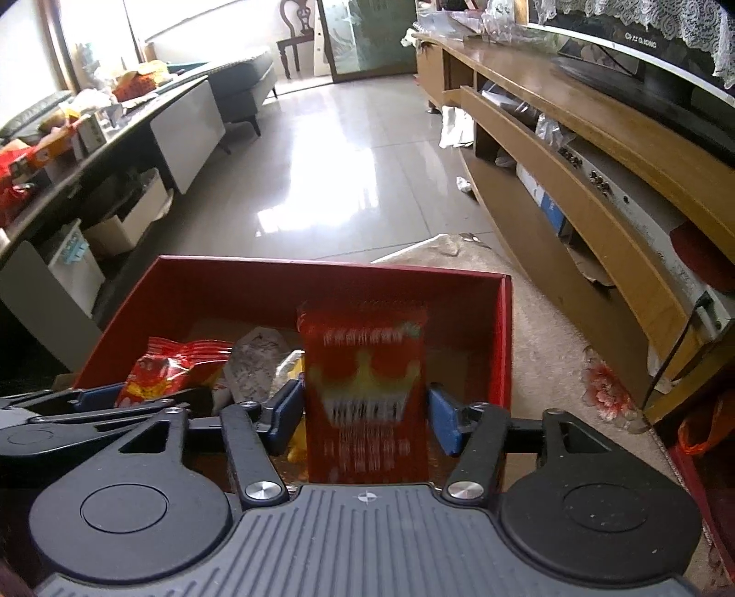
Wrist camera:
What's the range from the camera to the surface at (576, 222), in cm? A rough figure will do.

Maybe 33 cm.

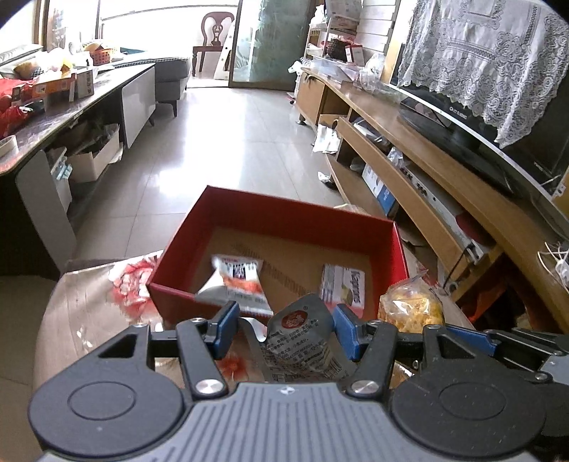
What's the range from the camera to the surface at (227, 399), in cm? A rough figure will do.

Maybe 5 cm.

